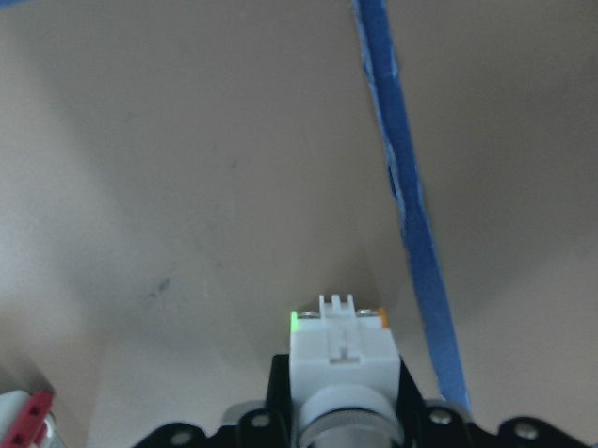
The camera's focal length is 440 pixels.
Please tell me the depth of the surface at (x=345, y=284) as seen from the camera. [m] No need to be exact. Return JSON. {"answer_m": 0.15}
Please tell me the depth of the surface at (x=143, y=81) as seen from the camera. [m] No need to be exact. Return JSON. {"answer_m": 0.12}
Please tell me the depth of the surface at (x=41, y=76) as seen from the camera. [m] No need to be exact. Return JSON. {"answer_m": 0.11}
Please tell me the depth of the surface at (x=485, y=183) as seen from the camera. [m] No need to be exact. Return JSON. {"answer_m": 0.14}
Please tell me the depth of the surface at (x=349, y=319) as seen from the camera. [m] No need to be exact. Return JSON. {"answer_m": 0.14}
Please tell me the depth of the surface at (x=142, y=17) as seen from the camera. [m] No need to be exact. Return JSON. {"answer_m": 0.11}
The surface at (x=578, y=368) is how far from the camera, in m? No need to be exact. Return JSON. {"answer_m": 0.18}
